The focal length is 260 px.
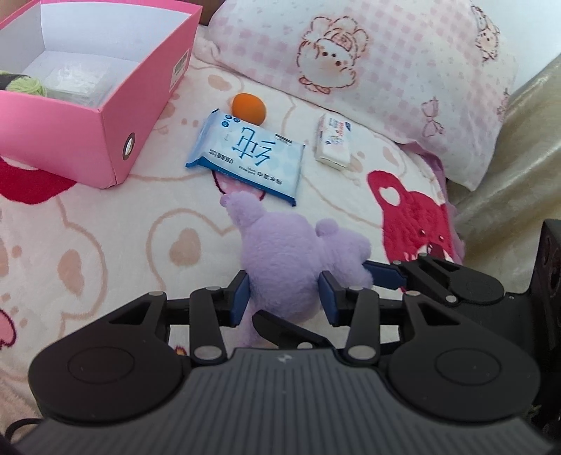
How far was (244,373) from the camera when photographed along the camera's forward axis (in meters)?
0.053

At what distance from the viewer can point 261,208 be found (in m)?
0.172

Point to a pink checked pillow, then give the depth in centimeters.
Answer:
(368,70), 35.1 centimeters

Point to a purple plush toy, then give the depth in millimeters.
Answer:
(288, 259), 149 millimeters

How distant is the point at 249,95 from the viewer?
29.1 cm

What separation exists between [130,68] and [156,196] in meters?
0.210

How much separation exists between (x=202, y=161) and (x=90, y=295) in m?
0.167

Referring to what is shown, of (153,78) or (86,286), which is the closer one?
(86,286)

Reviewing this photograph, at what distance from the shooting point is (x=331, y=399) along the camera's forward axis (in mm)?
45

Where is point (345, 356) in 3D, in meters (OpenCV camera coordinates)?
(0.016, 0.036, 0.059)

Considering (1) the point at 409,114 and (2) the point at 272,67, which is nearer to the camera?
(2) the point at 272,67

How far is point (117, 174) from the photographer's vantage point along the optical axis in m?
0.192

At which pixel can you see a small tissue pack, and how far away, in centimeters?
(333, 140), 33.5 centimeters

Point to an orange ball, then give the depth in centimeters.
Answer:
[249, 109], 28.5 centimeters

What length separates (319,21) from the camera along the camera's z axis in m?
0.308

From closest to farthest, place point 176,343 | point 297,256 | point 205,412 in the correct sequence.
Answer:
point 205,412 < point 297,256 < point 176,343

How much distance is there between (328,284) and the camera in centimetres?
12.4

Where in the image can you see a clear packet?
[74, 81]

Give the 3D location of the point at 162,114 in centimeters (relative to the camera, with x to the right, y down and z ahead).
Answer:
(-14.3, -12.0, 27.0)

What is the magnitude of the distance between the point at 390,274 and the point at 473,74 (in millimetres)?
470

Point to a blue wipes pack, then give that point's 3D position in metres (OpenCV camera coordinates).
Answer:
(249,151), at (-0.036, -0.070, 0.273)

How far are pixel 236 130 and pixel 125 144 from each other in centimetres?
12.2

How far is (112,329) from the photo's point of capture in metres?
0.061
